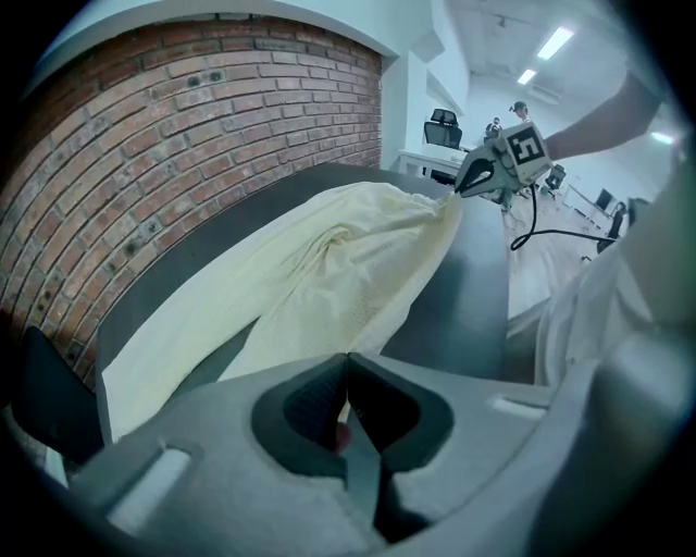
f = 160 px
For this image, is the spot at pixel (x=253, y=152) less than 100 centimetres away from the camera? Yes.
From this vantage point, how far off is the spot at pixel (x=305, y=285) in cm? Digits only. 24.7
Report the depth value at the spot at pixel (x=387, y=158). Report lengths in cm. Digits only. 110.8
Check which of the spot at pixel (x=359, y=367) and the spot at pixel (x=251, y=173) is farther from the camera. spot at pixel (x=251, y=173)
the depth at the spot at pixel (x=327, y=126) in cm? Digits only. 65.0
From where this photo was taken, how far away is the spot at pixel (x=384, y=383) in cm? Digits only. 7.2
